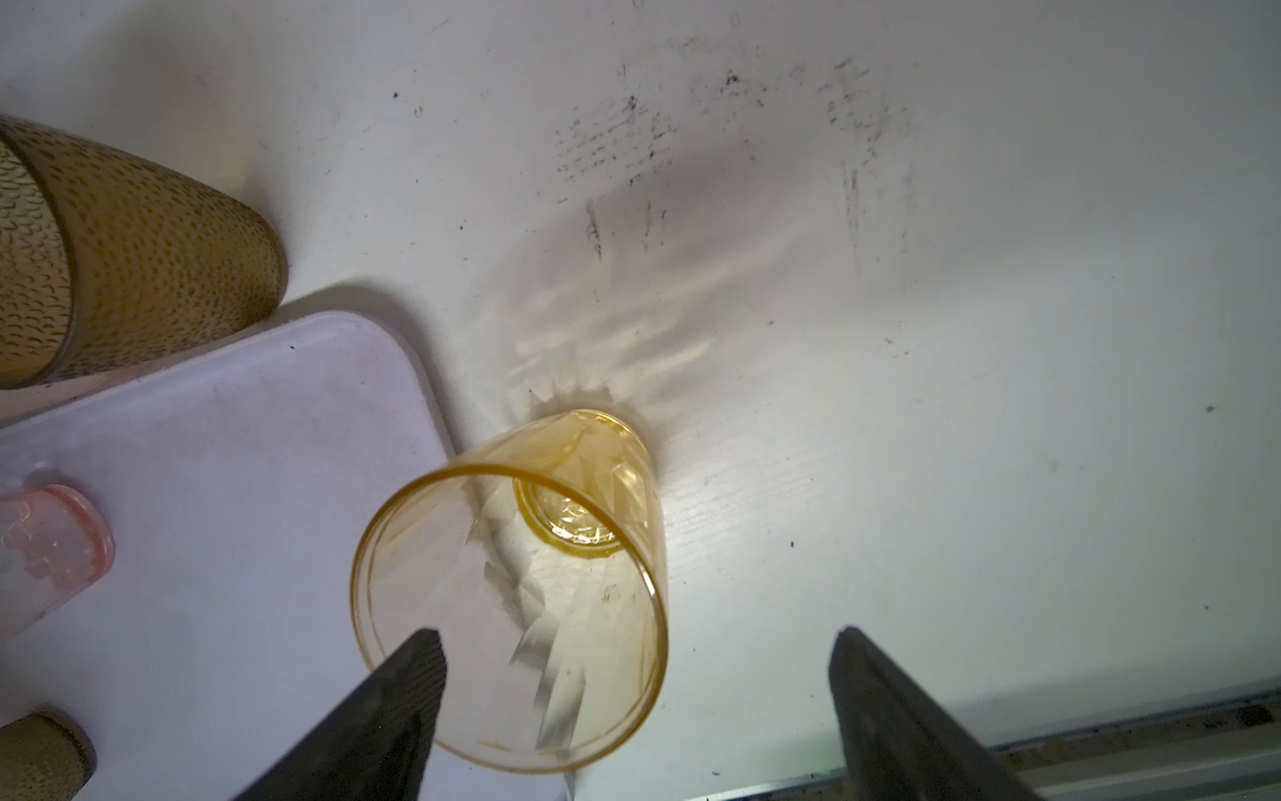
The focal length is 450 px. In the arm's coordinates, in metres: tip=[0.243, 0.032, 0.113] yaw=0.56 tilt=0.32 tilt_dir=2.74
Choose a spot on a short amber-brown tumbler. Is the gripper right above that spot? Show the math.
Short amber-brown tumbler: at (514, 555)
Where the gripper would land: (678, 469)
Error right in the image ≈ -0.075 m
Error up in the image ≈ -0.042 m
Image right, in the arm's axes = (cos(yaw), sin(yaw)) = (cos(0.56), sin(0.56)) = (0.847, 0.531)
Image up, in the arm's axes = (-sin(yaw), cos(yaw)) = (-0.531, 0.847)
Move = error right × image right + error up × image up = -0.075 × (0.847, 0.531) + (-0.042) × (-0.531, 0.847) = (-0.041, -0.075) m
New position = tip + move = (0.243, 0.032) + (-0.041, -0.075) = (0.202, -0.043) m
Length of the move = √((-0.041)² + (-0.075)²) = 0.085 m
Lined up (within 0.02 m)? 0.085 ≥ 0.02, so no
